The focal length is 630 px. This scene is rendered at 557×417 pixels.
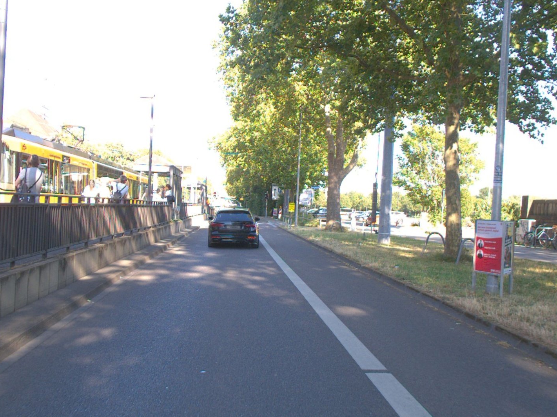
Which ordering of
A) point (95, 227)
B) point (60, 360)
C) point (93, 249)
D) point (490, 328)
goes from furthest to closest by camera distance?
point (95, 227) → point (93, 249) → point (490, 328) → point (60, 360)

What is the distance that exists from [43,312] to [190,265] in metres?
7.98

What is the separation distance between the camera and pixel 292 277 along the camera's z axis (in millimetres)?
13482

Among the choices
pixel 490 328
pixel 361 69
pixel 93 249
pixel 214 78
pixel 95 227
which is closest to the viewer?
pixel 490 328

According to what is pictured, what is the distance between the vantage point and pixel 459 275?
12.9 meters

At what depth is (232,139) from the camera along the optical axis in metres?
77.6

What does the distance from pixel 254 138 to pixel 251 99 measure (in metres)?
39.1

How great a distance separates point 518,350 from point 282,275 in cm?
724

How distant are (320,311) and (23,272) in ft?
13.5

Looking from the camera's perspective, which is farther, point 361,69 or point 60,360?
point 361,69

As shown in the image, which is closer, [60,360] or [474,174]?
[60,360]

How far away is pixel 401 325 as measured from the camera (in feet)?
27.5

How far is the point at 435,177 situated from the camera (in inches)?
2435

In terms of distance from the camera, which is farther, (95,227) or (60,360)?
(95,227)

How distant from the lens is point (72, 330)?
7499 millimetres

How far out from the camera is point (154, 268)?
14.5 metres

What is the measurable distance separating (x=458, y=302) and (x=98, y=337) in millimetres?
5337

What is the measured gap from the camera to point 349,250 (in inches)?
782

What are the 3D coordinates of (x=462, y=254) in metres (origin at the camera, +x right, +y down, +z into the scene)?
(5.27, 1.27, 18.49)

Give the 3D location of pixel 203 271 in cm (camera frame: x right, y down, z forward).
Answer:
(-174, 139, 1456)

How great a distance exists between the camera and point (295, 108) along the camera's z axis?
130 ft

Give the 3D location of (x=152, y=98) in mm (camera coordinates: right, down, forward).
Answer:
(-4563, -3817, 22765)

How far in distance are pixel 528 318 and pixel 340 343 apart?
9.07 feet
